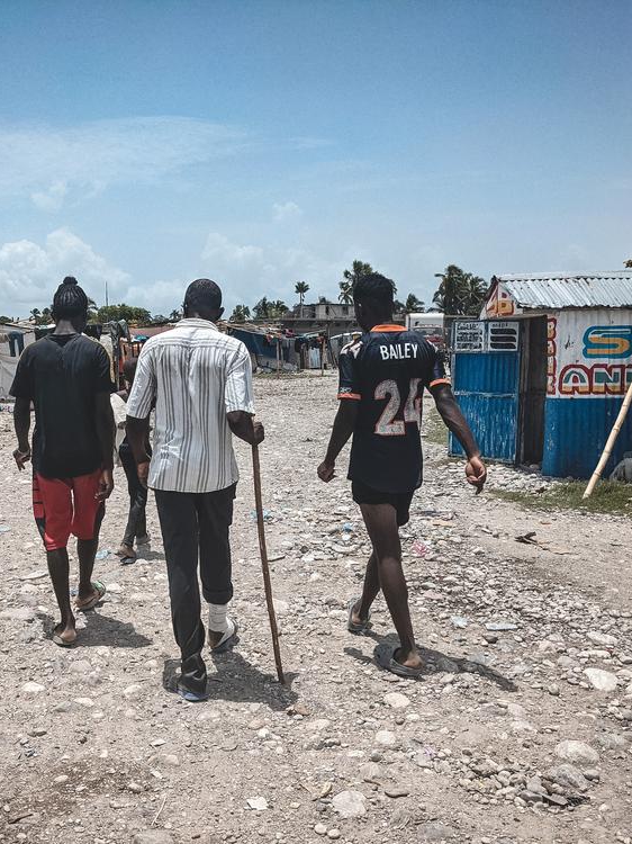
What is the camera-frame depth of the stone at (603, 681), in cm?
339.3
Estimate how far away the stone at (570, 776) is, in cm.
262.7
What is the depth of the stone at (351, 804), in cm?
252.5
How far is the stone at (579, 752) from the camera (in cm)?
278.1
